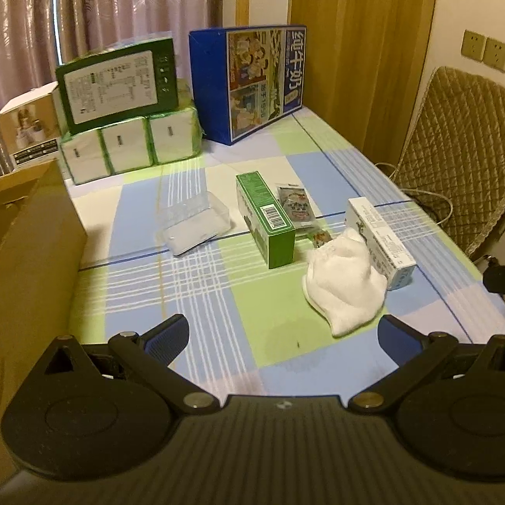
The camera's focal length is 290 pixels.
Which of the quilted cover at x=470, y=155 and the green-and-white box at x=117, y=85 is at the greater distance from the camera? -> quilted cover
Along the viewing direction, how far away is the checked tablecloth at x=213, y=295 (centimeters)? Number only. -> 30
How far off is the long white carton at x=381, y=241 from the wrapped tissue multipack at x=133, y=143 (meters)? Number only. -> 0.42
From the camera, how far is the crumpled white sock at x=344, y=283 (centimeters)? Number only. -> 27
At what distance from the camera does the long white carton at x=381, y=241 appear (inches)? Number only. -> 12
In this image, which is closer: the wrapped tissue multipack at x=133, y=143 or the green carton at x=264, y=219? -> green carton
